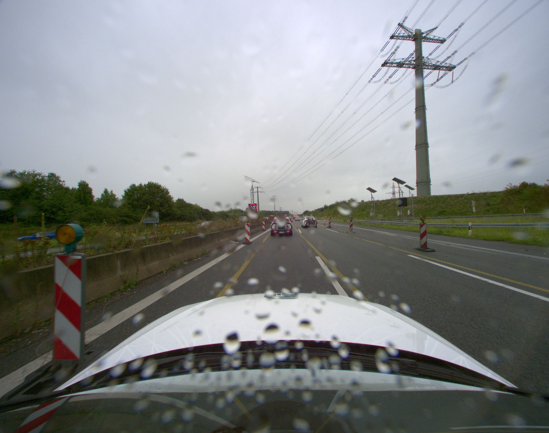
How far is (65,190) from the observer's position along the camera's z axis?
143 ft

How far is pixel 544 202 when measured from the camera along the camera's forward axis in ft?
114

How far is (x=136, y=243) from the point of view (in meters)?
7.05

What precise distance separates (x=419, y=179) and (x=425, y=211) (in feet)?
74.7

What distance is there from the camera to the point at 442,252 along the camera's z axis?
815cm

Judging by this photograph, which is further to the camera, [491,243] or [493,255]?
[491,243]

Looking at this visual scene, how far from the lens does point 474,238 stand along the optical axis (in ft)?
41.7

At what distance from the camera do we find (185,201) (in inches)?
2733

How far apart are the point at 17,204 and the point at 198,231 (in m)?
49.4

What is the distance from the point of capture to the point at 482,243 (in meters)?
10.4

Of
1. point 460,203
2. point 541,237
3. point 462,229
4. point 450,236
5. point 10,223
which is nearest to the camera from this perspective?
point 541,237

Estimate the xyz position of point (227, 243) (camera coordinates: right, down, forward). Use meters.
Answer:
(-2.91, 1.57, 11.78)

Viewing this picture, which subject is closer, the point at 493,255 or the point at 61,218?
the point at 493,255

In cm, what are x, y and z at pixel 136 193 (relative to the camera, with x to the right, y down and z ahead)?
(-3589, -553, 5197)

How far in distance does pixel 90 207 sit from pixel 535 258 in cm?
6187

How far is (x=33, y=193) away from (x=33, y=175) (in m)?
4.16

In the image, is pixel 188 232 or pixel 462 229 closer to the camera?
pixel 188 232

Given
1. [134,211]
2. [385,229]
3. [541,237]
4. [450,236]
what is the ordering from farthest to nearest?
[134,211]
[385,229]
[450,236]
[541,237]

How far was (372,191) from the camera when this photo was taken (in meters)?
36.2

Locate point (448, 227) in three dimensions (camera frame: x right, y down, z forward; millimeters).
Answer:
(15087, 1091, 18206)

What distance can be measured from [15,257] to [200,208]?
71940 mm

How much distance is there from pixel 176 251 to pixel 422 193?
249ft

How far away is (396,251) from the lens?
27.8 ft
